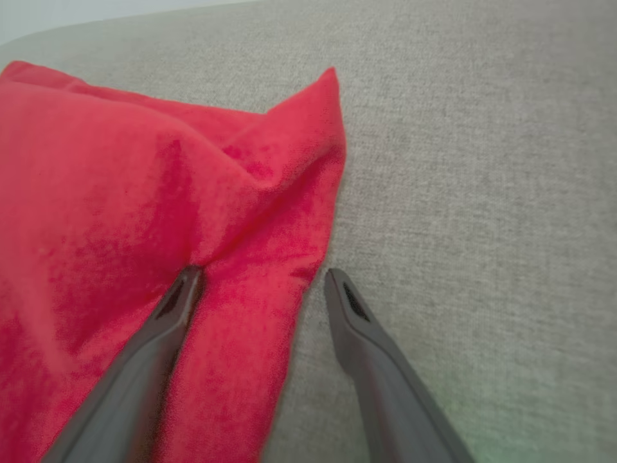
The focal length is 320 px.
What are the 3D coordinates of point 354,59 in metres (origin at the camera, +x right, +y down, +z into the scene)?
(0.022, -0.086, 0.167)

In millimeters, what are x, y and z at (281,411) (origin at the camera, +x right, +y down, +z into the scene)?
(-7, 49, 81)

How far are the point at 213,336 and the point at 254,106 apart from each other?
11.3 centimetres

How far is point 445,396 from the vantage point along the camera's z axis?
0.262 feet

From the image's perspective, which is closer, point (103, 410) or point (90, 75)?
point (103, 410)

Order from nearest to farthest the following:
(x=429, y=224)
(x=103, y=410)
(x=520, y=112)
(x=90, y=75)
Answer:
(x=103, y=410), (x=429, y=224), (x=520, y=112), (x=90, y=75)

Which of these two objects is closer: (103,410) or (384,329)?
(103,410)

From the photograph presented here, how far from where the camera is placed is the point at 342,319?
0.278ft

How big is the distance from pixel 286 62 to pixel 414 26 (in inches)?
2.79

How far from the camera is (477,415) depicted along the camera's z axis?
7.7 centimetres

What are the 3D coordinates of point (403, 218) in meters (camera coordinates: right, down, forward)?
(0.031, -0.004, 0.109)

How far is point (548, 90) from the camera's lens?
5.33 inches

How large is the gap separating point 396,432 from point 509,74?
149 mm

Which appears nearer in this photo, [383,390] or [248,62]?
[383,390]

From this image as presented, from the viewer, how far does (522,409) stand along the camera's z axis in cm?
7.7

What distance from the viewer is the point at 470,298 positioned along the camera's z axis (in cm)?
9.2

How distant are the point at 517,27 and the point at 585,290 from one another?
0.465 ft

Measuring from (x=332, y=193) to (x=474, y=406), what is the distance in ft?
0.240

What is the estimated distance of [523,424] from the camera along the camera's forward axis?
0.076m

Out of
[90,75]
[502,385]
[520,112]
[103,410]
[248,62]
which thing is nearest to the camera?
[103,410]

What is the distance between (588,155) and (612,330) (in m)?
0.060

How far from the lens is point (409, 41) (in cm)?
17.2

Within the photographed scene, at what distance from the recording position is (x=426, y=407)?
0.211ft
